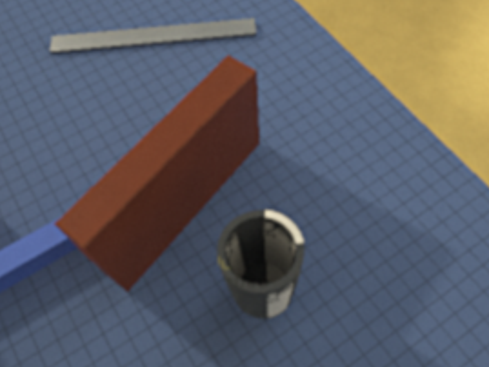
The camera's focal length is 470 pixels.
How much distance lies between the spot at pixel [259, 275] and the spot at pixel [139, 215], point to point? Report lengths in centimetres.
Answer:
7 centimetres
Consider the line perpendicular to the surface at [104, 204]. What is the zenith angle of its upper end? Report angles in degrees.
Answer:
0 deg
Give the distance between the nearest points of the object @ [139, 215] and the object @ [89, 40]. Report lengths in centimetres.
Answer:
8 centimetres
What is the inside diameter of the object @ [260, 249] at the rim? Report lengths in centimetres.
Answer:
3 centimetres
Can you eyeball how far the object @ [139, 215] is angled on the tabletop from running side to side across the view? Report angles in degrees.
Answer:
52 deg
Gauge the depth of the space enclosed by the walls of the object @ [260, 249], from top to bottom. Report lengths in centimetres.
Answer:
5 centimetres
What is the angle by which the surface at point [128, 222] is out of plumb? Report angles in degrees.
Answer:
0 deg
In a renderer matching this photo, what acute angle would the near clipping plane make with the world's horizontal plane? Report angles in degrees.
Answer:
29 deg
